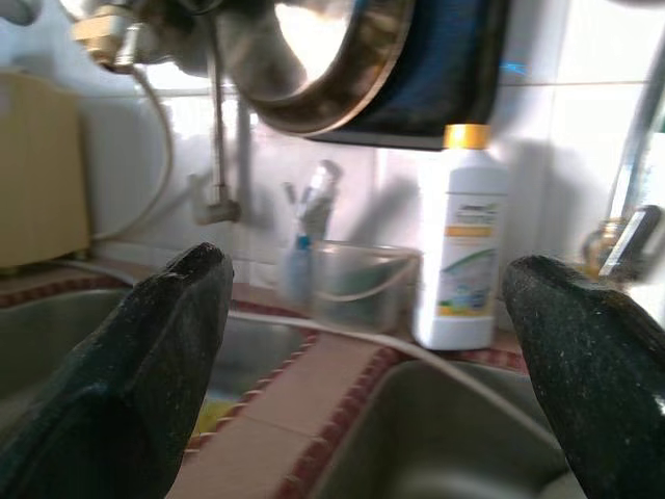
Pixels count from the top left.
depth of the surface at column 395, row 198 (meters): 0.51
sensor-to-surface at column 300, row 160 distance (meters): 0.55
the surface at column 623, row 350 distance to camera (meters): 0.06
estimated depth of the surface at column 636, row 356 (meters): 0.06
the surface at column 624, row 143 range from camera (meters): 0.41
the surface at column 595, row 268 z-depth (meters): 0.40
